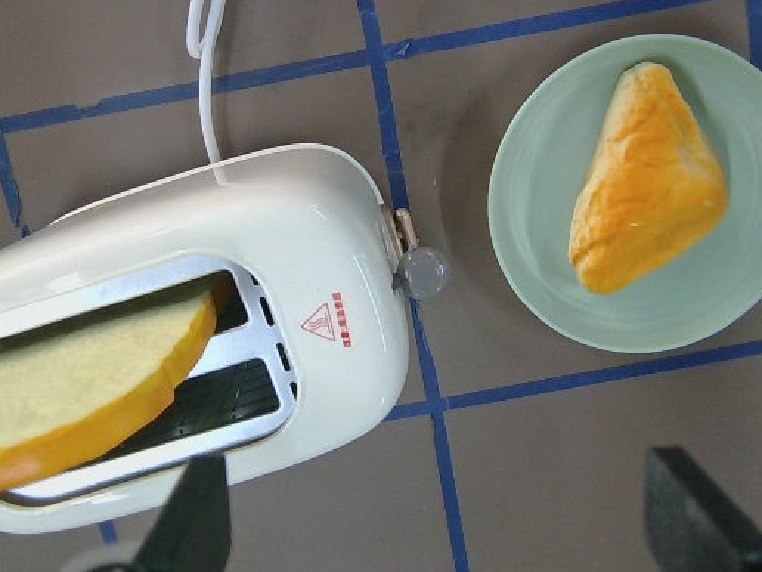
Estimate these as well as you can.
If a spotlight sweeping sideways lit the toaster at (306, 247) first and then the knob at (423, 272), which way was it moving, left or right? right
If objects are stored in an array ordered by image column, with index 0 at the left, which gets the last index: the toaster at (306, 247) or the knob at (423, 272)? the knob
